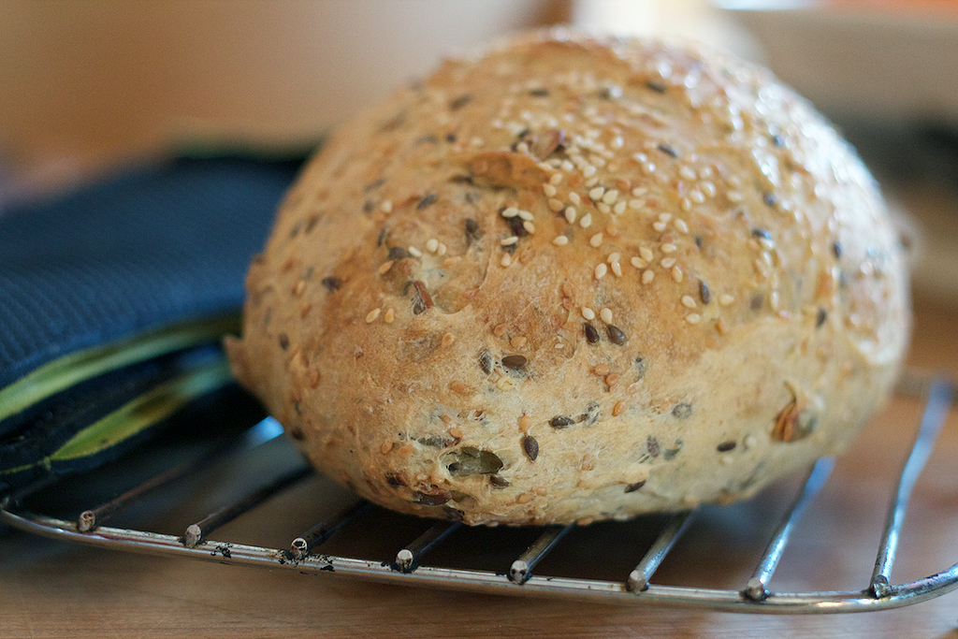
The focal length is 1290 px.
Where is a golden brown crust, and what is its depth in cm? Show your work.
Location: (576, 285)
Opposite edges: (246, 324), (898, 256)
Apparent span = sqrt((898 - 246)**2 + (324 - 256)**2) = 656 px
Physical span ~ 16.5 cm
Depth = focal length * physical span / apparent span = 1290 * 16.5 / 656 = 32.4 cm
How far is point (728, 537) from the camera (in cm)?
35.4
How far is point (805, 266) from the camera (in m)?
0.334
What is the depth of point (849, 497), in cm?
38.3
